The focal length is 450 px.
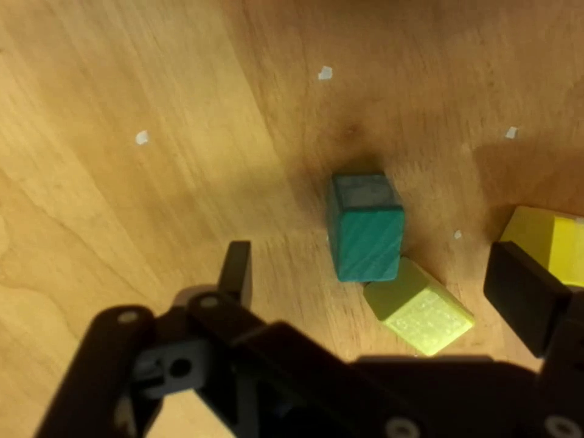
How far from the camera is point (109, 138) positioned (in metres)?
0.180

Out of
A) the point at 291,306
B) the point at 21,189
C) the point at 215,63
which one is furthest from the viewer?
the point at 291,306

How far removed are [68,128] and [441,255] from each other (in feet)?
0.566

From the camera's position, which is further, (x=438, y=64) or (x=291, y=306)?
(x=291, y=306)

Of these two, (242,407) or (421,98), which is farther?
(421,98)

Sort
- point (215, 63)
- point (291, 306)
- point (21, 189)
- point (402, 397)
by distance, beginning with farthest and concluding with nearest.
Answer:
point (291, 306), point (21, 189), point (215, 63), point (402, 397)

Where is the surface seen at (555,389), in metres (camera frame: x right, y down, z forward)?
(0.045, 0.029, 0.076)

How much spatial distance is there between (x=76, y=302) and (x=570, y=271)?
0.724ft

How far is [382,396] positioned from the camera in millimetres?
74

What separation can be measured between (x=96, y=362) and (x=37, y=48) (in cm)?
12.7

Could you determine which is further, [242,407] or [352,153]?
[352,153]

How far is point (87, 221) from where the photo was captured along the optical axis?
19.9 cm

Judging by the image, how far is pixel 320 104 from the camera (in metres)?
0.175

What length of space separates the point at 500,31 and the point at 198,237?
148 mm

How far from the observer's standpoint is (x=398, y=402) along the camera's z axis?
7.3cm

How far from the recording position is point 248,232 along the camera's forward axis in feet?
0.669

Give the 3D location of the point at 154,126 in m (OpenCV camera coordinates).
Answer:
(-0.055, -0.037, 0.178)

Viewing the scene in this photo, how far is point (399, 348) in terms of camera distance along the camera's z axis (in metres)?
0.244

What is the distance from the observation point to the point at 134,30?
0.527 ft

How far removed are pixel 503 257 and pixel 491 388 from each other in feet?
0.240

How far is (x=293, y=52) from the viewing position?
16.6 centimetres

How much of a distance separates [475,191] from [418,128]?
0.041 m

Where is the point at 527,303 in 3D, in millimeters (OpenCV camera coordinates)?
(71, 26, 135)
